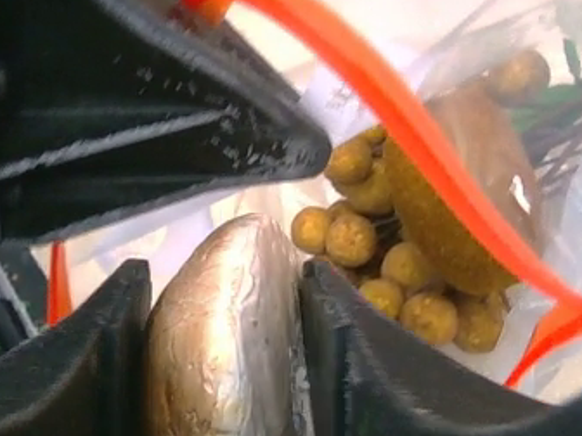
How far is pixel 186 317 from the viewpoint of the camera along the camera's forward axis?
11.0cm

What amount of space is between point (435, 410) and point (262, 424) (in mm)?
42

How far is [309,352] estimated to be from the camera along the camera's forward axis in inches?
5.19

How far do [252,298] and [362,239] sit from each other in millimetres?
180

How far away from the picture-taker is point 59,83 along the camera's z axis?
0.407 feet

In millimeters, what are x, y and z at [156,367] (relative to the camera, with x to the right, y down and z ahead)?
(-22, 24, 110)

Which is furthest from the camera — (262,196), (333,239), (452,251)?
(262,196)

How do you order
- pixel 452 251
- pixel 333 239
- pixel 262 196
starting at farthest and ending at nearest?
pixel 262 196, pixel 333 239, pixel 452 251

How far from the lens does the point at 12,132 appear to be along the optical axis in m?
0.124

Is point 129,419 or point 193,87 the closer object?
point 129,419

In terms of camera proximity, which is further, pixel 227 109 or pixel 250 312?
pixel 227 109

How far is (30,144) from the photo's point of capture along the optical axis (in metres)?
0.125

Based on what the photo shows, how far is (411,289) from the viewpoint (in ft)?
0.922

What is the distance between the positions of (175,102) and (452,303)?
0.178 meters

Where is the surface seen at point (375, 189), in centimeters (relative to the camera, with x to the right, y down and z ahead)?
(3.4, -1.2, 28.7)

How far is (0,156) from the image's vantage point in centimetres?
12.3

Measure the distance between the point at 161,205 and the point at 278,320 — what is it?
0.048 meters

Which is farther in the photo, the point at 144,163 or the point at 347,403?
the point at 144,163

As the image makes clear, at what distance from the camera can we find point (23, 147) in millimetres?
125

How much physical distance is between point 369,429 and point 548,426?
0.038 meters

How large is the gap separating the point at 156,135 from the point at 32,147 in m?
0.026

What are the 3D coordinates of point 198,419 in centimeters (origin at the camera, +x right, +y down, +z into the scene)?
(-1.4, 3.0, 10.2)

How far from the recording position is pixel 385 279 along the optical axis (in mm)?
284
